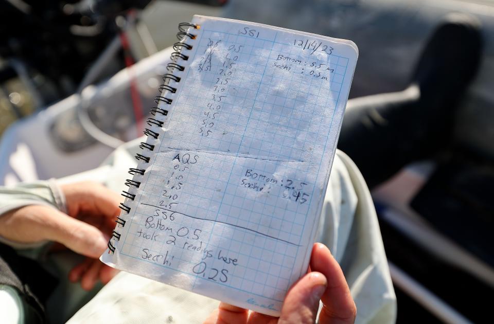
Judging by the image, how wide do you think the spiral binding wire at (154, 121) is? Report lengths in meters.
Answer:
0.009 meters
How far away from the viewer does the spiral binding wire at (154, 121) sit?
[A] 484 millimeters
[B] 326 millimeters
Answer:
[B] 326 millimeters
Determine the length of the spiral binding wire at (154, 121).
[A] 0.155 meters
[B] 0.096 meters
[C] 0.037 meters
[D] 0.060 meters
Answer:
[A] 0.155 meters
